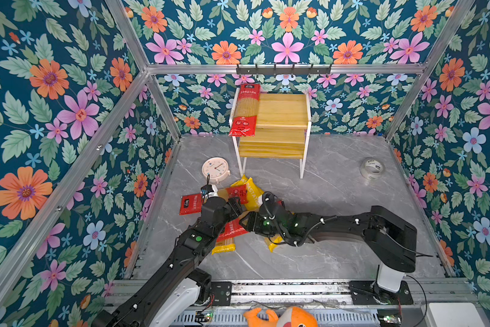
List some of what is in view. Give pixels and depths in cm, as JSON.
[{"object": "black hook rail", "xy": [256, 71], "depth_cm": 93.6}, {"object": "orange plush toy", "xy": [292, 316], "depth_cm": 64.3}, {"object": "white box corner", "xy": [433, 317], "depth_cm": 67.1}]
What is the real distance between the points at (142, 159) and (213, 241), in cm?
58.8
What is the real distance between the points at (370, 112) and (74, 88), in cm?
120.3
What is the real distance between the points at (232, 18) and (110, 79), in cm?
48.6
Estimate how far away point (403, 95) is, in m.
1.069
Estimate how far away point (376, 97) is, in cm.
108.7
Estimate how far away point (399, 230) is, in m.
0.503
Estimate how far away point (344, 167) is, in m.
1.100
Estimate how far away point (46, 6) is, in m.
0.559
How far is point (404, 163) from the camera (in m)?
1.144
